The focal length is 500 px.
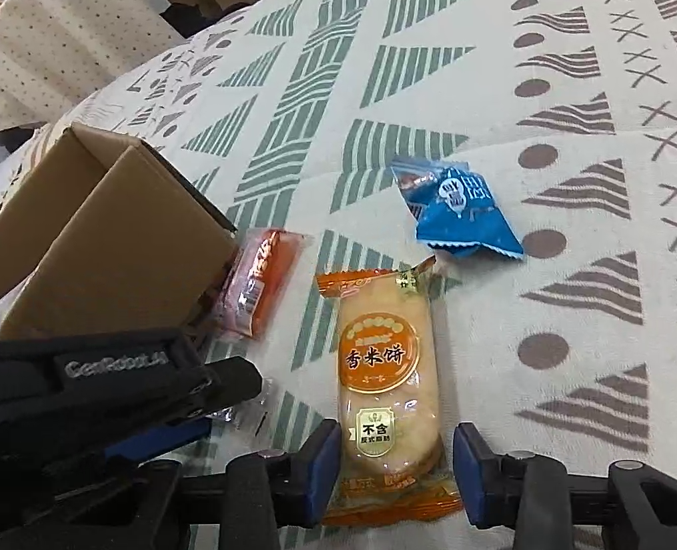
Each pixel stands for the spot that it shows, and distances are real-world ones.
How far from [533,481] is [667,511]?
0.026 metres

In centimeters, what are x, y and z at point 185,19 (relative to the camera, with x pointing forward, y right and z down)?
(137.2, -49.8, -80.5)

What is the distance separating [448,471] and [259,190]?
0.209 meters

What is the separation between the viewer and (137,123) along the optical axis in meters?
0.513

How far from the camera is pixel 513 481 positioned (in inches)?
3.42

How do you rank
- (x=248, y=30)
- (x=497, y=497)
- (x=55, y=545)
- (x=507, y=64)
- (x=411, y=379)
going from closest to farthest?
(x=55, y=545), (x=497, y=497), (x=411, y=379), (x=507, y=64), (x=248, y=30)

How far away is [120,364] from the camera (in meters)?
0.110

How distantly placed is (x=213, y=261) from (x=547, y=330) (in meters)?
0.149

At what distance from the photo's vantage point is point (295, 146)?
30.0 cm

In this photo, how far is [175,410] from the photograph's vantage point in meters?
0.126

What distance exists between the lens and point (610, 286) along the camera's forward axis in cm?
15.7

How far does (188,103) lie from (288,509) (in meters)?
0.436

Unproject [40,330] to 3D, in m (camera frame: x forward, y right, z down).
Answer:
(0.179, -0.125, 0.020)

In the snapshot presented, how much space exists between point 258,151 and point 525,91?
0.176m

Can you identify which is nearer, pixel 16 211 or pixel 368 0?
pixel 16 211

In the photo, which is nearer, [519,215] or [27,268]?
[519,215]

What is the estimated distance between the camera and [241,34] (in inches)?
18.84

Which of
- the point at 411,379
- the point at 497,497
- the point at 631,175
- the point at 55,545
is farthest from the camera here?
the point at 631,175

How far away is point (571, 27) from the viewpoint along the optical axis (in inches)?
9.26

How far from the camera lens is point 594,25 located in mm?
228

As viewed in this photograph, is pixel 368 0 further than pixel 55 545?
Yes

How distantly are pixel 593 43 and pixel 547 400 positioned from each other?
19.5cm

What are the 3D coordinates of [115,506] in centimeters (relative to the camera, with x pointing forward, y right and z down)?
(7.6, -4.1, 4.0)
